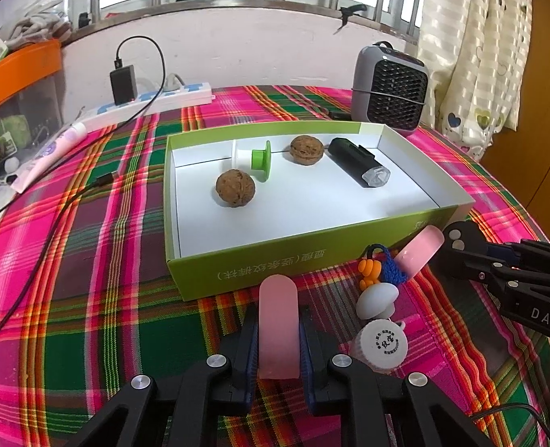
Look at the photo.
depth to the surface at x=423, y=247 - 5.5 in.
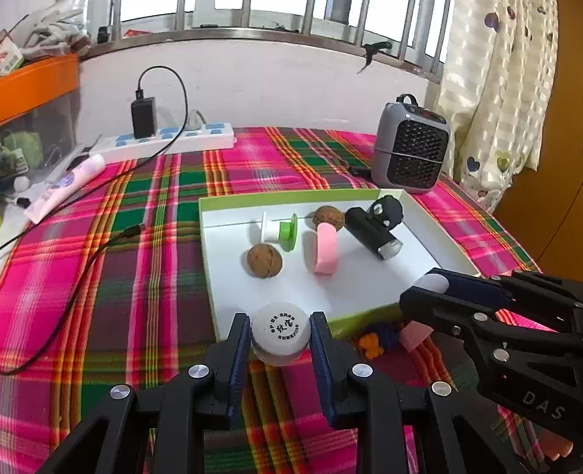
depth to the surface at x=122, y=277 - 7.5 in.
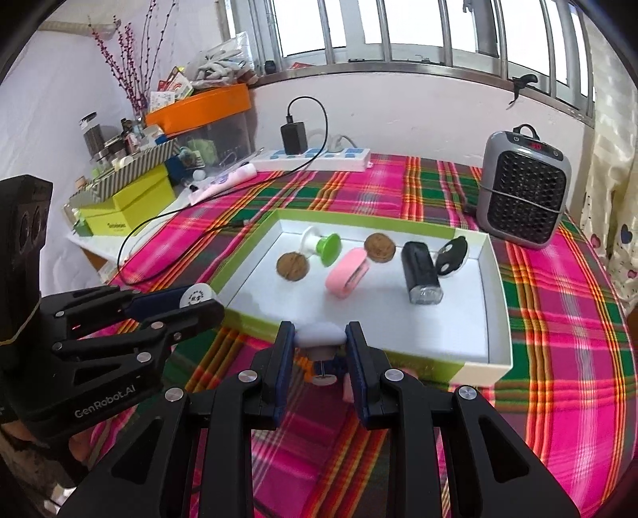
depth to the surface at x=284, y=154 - 19.0 in.
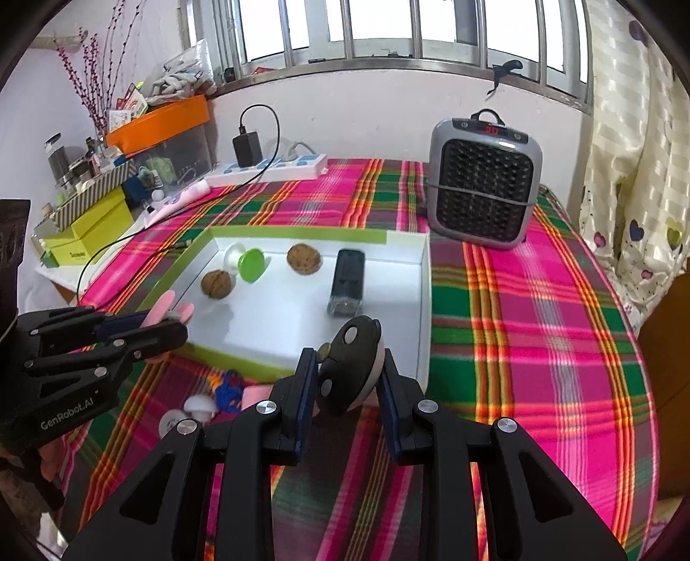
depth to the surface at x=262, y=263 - 9.8 in.
